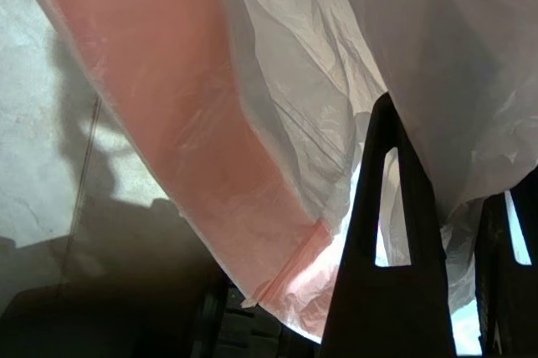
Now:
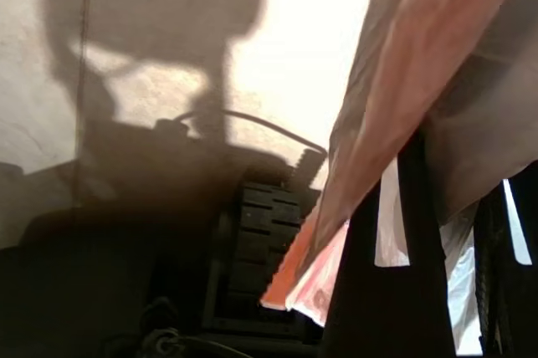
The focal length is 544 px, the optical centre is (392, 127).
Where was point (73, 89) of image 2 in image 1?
[77, 167]
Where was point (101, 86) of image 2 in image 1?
[105, 165]
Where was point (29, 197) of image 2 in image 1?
[18, 272]
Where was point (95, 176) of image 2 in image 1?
[86, 252]
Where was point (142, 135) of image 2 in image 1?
[138, 213]
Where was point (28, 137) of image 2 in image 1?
[26, 211]
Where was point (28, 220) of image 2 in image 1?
[13, 295]
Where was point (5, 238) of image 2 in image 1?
out of view
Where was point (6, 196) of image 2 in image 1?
out of view
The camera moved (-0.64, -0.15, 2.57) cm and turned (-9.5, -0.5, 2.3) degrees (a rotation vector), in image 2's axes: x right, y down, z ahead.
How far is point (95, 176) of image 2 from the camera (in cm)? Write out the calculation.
Same point in image 1: (86, 252)
Lens distortion: small
Corrected for the turn = (86, 252) rotated by (9.5, 0.5, -2.3) degrees = (103, 171)
Shift in x = 103 - 95 = 8 px, too small to triangulate
Depth by eye ≈ 49.6 cm
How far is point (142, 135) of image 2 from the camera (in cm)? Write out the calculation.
Same point in image 1: (138, 213)
Lens distortion: small
Corrected for the turn = (138, 213) rotated by (9.5, 0.5, -2.3) degrees = (149, 132)
Shift in x = 149 - 142 = 7 px, too small to triangulate
Depth by eye ≈ 46.8 cm
